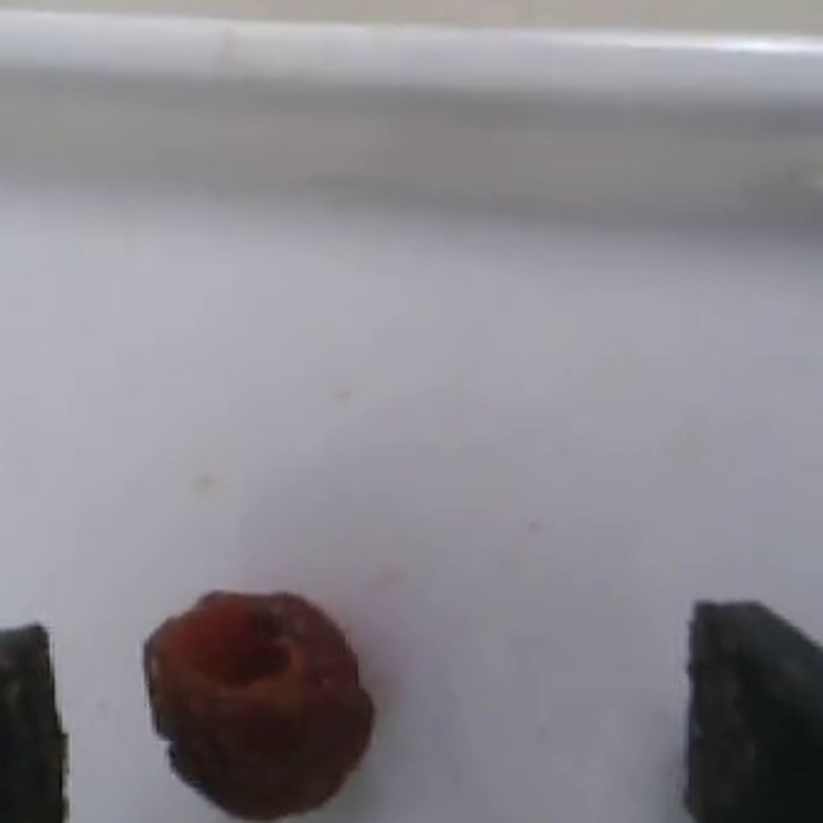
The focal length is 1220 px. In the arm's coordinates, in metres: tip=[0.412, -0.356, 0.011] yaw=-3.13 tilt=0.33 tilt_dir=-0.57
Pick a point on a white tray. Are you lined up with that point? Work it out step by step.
White tray: pixel (510, 346)
Going straight down, the gripper lands at: (426, 609)
Error right in the picture ≈ 0.009 m
Error up in the picture ≈ 0.032 m
Picture right, in the arm's axes = (cos(yaw), sin(yaw)) = (cos(-3.13), sin(-3.13)) = (-1.000, -0.012)
Picture up, in the arm's axes = (-sin(yaw), cos(yaw)) = (0.012, -1.000)
Move = error right × picture right + error up × picture up = 0.009 × (-1.000, -0.012) + 0.032 × (0.012, -1.000) = (-0.009, -0.032) m
Target = tip + move = (0.412, -0.356) + (-0.009, -0.032) = (0.403, -0.388) m
Length of the move = √((-0.009)² + (-0.032)²) = 0.033 m
Lined up (within 0.02 m)? 0.033 ≥ 0.02, so no
